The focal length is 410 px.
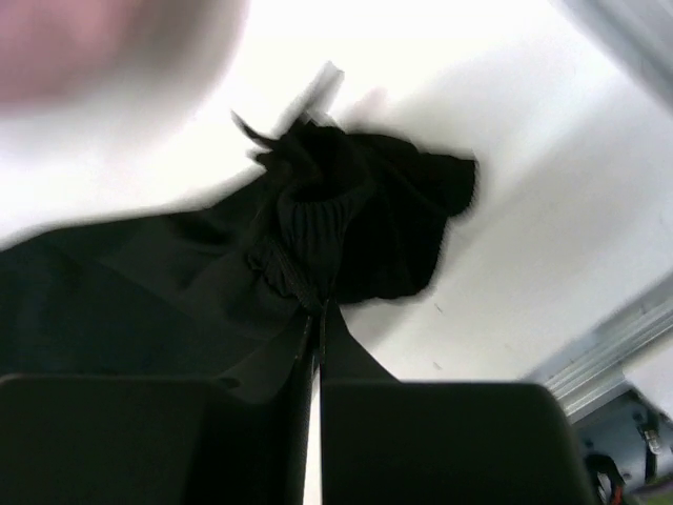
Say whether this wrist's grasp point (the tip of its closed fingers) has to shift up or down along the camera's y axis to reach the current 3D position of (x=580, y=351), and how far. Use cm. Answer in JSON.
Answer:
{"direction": "down", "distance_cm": 5.3}

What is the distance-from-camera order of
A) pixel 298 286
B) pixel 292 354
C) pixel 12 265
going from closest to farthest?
1. pixel 292 354
2. pixel 298 286
3. pixel 12 265

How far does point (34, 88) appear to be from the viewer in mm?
187

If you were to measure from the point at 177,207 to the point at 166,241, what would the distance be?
0.091 feet

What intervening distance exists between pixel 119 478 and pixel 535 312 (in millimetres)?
308

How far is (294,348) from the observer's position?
9.4cm

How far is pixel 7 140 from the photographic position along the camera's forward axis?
326mm

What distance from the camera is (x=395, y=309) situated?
12.30 inches

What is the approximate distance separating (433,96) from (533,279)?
141mm

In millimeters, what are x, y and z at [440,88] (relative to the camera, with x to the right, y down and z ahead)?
(63, -104, 252)

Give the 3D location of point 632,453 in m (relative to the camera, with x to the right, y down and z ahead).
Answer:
(0.228, 0.150, 0.314)

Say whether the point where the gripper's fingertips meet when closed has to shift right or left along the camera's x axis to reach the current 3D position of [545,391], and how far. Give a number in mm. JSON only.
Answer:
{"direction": "right", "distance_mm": 23}

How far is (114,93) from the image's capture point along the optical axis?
294 millimetres

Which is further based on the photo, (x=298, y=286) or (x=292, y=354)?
(x=298, y=286)

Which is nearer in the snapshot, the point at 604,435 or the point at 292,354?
the point at 292,354

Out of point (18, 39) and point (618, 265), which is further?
point (618, 265)

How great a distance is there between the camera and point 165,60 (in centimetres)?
27.9

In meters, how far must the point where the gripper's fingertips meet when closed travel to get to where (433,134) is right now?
0.163

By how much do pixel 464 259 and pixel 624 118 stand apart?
0.125 m

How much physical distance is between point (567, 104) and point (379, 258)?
144 mm

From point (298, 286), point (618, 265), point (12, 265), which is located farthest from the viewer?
point (12, 265)

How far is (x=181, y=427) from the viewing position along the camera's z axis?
3.1 cm

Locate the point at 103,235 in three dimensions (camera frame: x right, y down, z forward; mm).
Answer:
(-189, -19, 332)

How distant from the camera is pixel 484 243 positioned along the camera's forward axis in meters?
0.281

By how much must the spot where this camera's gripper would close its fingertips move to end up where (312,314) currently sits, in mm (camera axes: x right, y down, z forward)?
(-1, 0, -27)

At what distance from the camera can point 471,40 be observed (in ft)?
0.786

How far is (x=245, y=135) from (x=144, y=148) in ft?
0.270
